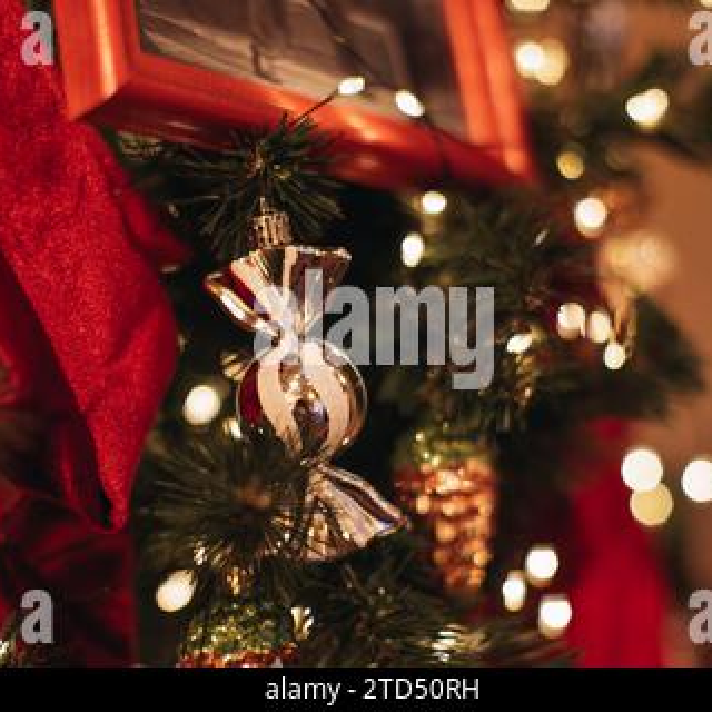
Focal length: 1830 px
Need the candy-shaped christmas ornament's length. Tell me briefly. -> The actual length of the candy-shaped christmas ornament is close to 11.0 cm.
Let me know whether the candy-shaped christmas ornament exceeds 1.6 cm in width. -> yes
